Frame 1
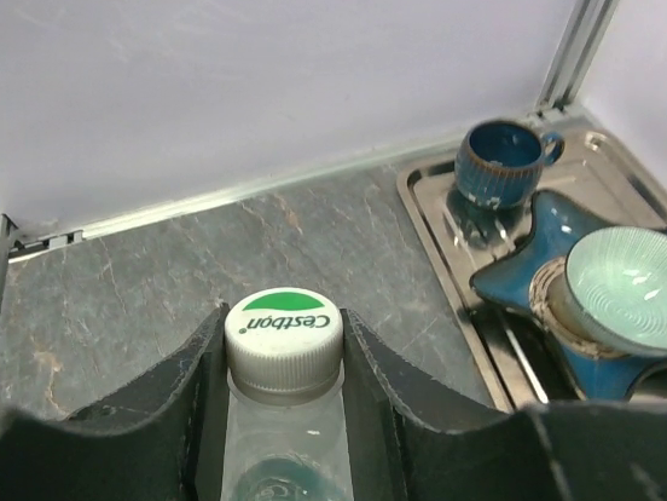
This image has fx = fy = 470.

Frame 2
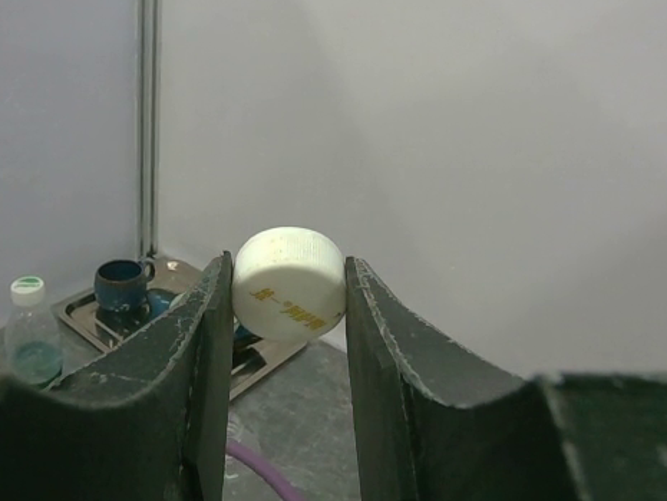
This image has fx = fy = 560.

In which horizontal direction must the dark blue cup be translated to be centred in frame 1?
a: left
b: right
a

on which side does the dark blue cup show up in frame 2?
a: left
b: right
a

